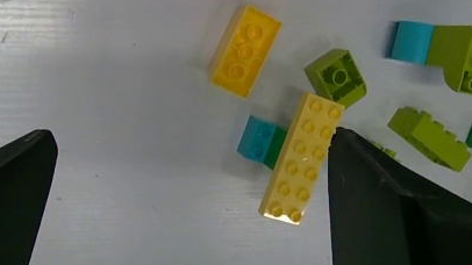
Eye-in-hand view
Ignoring perspective, the bigger of the short yellow brick seen at (244, 49) and the cyan brick seen at (258, 138) is the short yellow brick.
The answer for where the cyan brick seen at (258, 138) is vertically in the image relative to the short yellow brick seen at (244, 49) is down.
In camera directions, the long yellow brick seen at (304, 157) must be moved to the cyan brick seen at (258, 138) by 3.0 cm left, 1.1 cm up and 2.1 cm forward.
